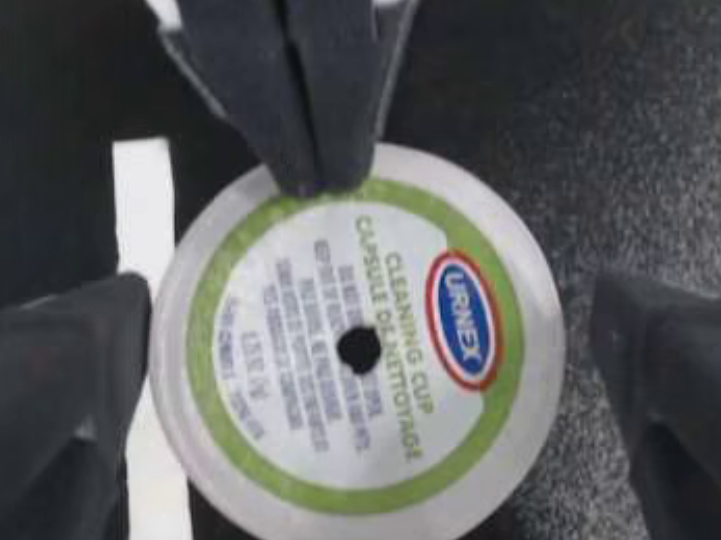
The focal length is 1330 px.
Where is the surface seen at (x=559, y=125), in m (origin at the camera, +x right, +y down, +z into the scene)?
(0.031, -0.023, 0.207)

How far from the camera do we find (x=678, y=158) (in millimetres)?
206

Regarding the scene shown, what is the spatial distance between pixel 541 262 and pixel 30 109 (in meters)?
0.090

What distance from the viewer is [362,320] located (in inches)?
6.30

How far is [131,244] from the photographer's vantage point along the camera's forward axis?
20.4cm

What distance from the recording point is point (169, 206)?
20.4 cm

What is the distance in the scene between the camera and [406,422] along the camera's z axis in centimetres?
15.8

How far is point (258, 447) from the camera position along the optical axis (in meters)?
0.158

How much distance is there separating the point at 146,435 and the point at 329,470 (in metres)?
0.051

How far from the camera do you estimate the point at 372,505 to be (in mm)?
156

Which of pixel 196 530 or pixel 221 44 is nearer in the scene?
pixel 221 44

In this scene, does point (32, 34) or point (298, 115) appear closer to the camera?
point (298, 115)

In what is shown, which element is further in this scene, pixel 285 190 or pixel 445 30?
pixel 445 30

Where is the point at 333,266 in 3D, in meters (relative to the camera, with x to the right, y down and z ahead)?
(-0.003, 0.000, 0.161)

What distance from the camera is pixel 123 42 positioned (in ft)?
0.681

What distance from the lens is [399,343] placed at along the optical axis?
0.159 metres

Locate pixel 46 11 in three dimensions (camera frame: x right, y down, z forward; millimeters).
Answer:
(-49, -41, 208)

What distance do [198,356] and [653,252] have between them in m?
0.080
